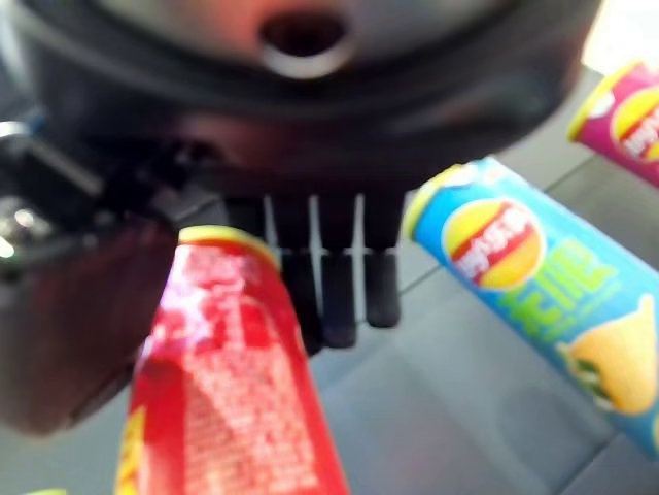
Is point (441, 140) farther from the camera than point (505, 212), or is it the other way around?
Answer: point (505, 212)
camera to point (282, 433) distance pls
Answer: approximately 2.8 inches
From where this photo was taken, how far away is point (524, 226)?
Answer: approximately 6.0 inches
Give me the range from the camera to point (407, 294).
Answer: approximately 12.7 inches
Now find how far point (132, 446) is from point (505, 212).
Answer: approximately 6.8 inches
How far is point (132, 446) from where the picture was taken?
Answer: approximately 2.8 inches
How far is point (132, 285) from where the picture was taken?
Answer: approximately 2.5 inches
